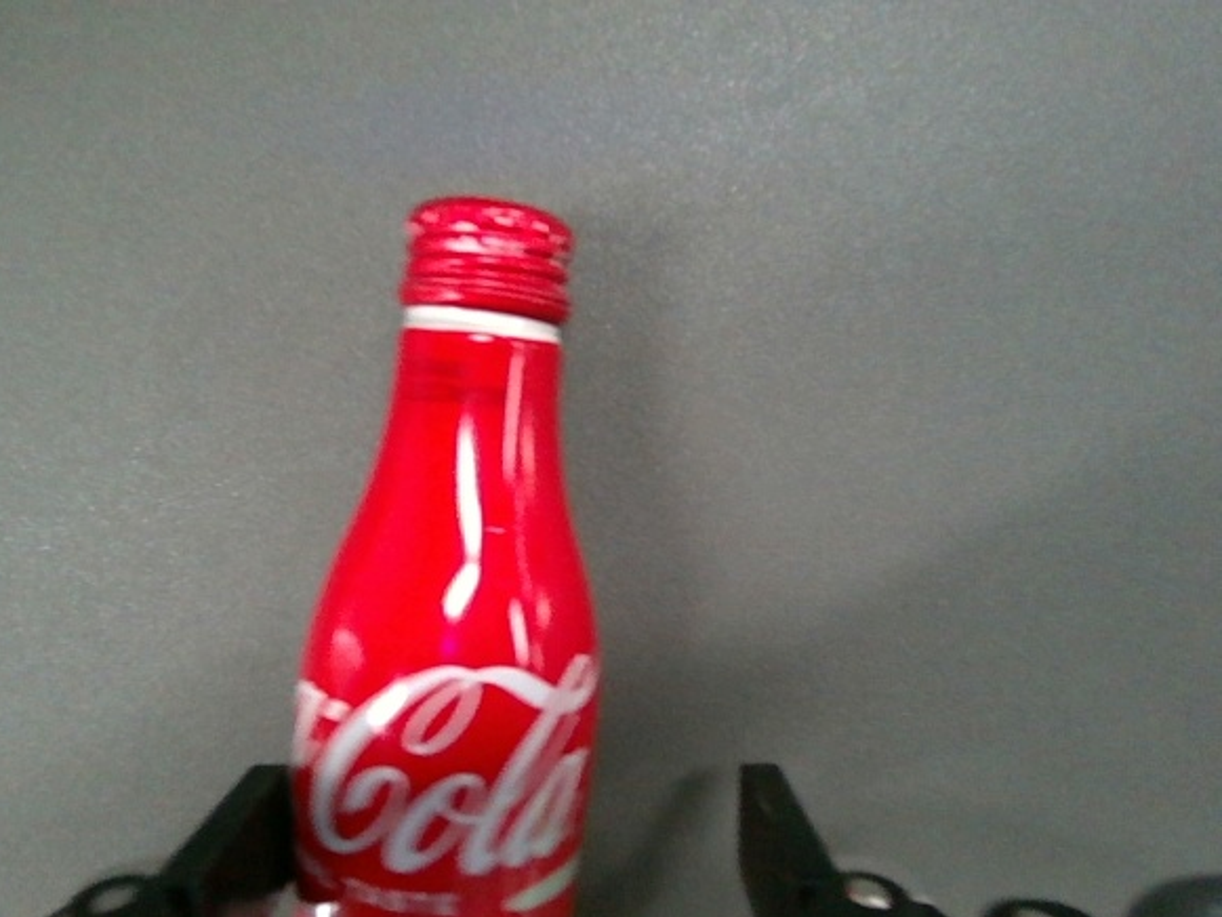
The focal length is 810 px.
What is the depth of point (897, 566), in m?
0.16
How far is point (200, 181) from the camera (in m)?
0.16
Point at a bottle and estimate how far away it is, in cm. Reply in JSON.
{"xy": [449, 667], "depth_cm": 11.8}
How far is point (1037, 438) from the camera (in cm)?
16.0
